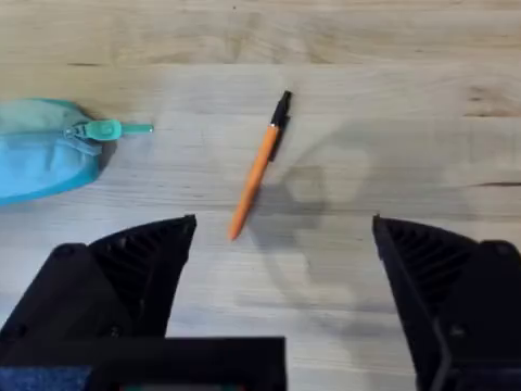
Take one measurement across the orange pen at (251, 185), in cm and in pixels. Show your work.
Real size ≈ 14.4 cm
Endpoints: (230, 239), (290, 93)
Size in the image = √((290 − 230)² + (239 − 93)²) = 158 px
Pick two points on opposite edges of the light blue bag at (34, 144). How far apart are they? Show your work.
Real size ≈ 8.9 cm
Endpoints: (27, 99), (44, 195)
Size in the image = √((44 − 27)² + (195 − 99)²) = 97 px
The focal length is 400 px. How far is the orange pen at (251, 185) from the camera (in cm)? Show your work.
Distance = focal length × real size ÷ size in the image = 400 × 14.4 ÷ 158 = 36.5 cm
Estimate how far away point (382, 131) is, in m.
0.355
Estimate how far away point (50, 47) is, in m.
0.384
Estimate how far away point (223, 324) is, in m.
0.383
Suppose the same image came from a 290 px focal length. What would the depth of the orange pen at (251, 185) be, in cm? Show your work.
Distance = focal length × real size ÷ size in the image = 290 × 14.4 ÷ 158 = 26.4 cm
